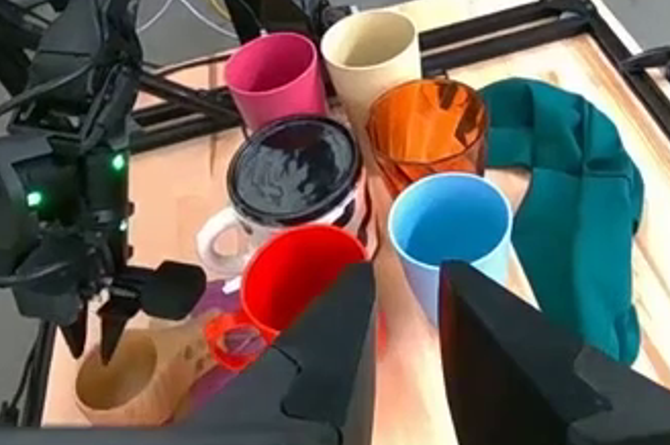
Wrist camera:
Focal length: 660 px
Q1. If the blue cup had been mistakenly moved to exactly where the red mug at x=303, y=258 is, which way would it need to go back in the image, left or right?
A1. right

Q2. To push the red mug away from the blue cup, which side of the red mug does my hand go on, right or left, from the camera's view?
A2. right

